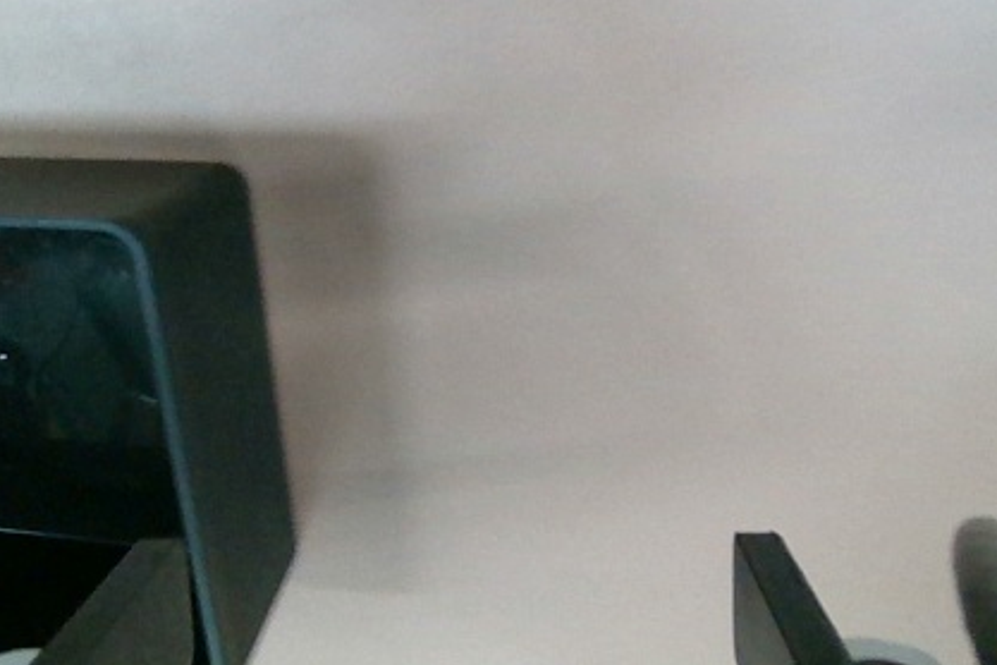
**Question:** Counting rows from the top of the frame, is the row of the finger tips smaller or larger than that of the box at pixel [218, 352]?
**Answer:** larger

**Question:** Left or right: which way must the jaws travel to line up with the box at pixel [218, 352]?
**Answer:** left

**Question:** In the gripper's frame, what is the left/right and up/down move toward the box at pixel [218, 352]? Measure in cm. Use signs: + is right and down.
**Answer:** -11.3, 2.4

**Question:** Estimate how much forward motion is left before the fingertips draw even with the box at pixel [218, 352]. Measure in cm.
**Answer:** 21.8

